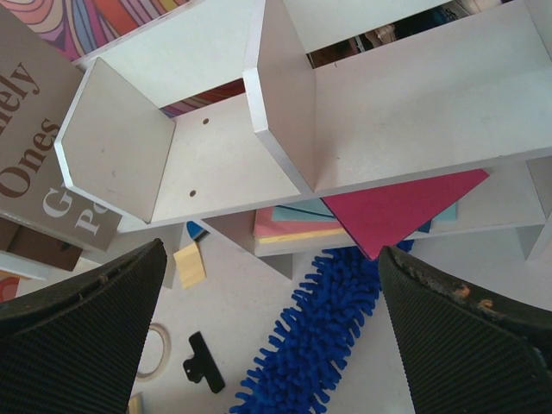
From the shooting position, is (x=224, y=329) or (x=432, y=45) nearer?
(x=432, y=45)

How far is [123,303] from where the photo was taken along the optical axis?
0.110 m

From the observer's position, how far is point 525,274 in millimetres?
407

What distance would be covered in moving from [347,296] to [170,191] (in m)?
0.231

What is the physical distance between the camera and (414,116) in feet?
0.902

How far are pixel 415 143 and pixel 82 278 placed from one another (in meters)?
0.244

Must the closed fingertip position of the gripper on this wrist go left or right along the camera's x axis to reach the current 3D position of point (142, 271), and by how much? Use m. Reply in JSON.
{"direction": "left", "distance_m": 0.047}

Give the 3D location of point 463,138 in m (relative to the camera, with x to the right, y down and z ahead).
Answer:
(0.138, -0.053, 0.249)

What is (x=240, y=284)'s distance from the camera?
1.899ft

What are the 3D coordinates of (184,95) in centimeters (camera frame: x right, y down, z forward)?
(-10.2, -12.9, 38.1)

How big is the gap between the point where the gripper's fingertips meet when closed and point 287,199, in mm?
156

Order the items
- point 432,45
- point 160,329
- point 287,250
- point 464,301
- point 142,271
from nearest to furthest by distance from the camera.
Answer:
point 464,301 < point 142,271 < point 432,45 < point 287,250 < point 160,329

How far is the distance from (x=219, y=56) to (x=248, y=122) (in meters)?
0.070

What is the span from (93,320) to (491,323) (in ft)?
0.323

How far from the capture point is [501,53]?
265mm

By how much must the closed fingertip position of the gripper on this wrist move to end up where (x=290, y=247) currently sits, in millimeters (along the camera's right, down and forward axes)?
(20, 28, 275)

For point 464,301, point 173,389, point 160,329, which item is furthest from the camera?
point 160,329

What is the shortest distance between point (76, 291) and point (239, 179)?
9.88 inches

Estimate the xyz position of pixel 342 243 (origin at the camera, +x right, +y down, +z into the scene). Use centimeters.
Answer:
(7.8, 3.8, 39.6)

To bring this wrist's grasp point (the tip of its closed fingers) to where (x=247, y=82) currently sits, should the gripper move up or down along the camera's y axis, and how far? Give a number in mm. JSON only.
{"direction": "up", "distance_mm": 99}

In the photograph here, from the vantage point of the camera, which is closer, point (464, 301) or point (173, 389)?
point (464, 301)

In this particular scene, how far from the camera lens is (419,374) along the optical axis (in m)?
0.109

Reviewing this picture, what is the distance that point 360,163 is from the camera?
279mm

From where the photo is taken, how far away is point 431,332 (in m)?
0.101

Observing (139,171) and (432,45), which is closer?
(432,45)

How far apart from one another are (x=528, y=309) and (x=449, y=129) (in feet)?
0.681

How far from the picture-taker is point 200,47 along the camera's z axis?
32.1cm
